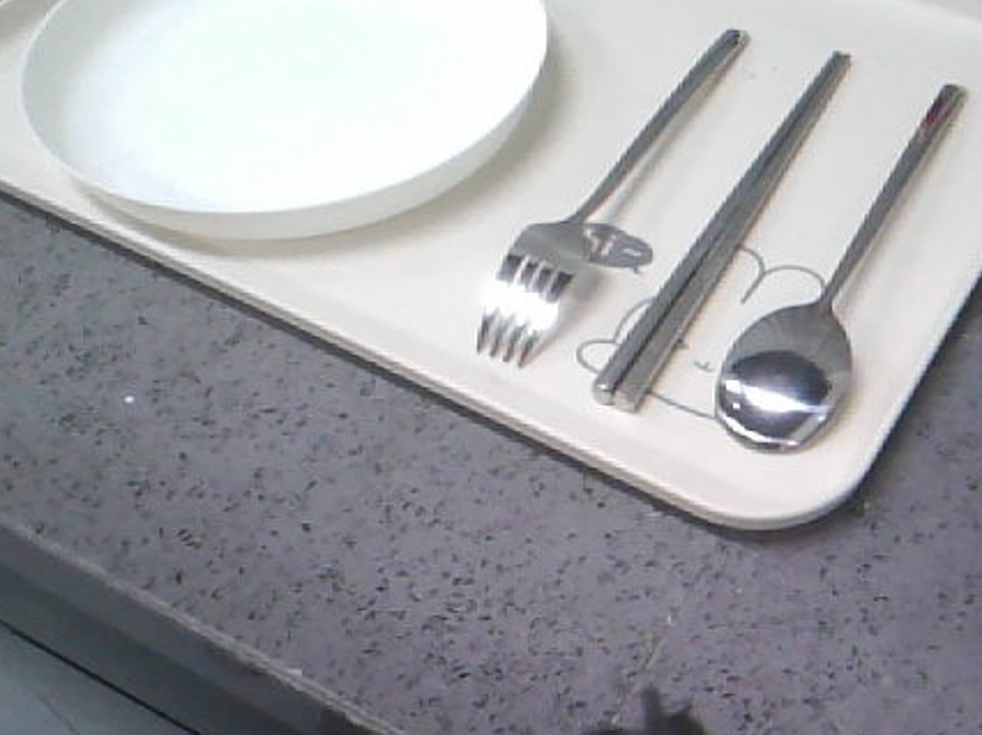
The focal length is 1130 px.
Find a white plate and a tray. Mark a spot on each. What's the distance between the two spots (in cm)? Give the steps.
White plate: at (261, 107), depth ≈ 41.0 cm
Tray: at (386, 291), depth ≈ 36.2 cm
Gap in the image plane ≈ 9.2 cm
Depth gap = 41.0 - 36.2 = 4.8 cm
Distance = √(gap in the image plane² + depth gap²) = √(9.2² + 4.8²) = 10.4 cm
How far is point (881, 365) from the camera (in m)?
0.343
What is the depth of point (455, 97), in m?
0.410
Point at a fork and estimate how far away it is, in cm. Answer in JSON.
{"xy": [549, 252], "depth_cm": 35.2}
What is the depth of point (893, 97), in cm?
41.8
